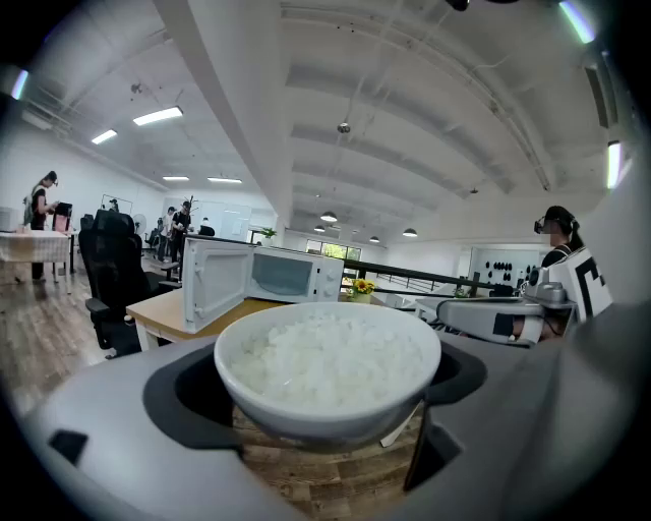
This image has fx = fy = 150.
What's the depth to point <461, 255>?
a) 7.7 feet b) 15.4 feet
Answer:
b)
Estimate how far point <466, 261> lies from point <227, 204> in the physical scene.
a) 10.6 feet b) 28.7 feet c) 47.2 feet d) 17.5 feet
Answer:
b)
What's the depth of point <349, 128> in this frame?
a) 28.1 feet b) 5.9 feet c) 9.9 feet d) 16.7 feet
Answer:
b)
